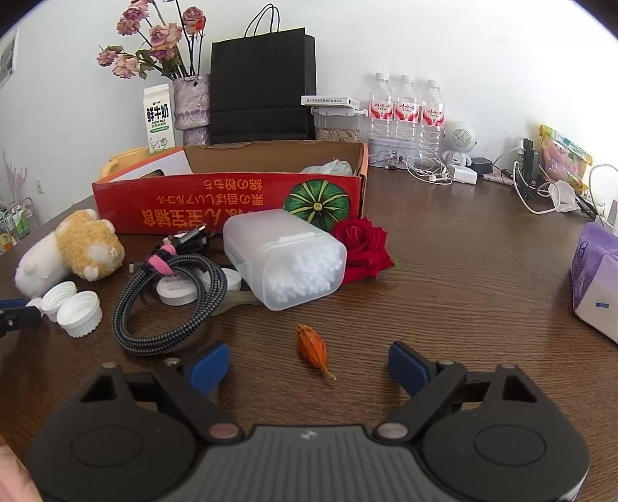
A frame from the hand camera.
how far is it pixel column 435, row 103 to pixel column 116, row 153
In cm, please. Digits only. 108.4
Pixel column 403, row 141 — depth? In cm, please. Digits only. 55.0
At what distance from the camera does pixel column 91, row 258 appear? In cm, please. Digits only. 19.8
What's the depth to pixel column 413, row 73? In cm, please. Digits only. 54.1
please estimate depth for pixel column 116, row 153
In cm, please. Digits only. 83.9
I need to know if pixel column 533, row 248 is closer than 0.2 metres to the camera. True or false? false
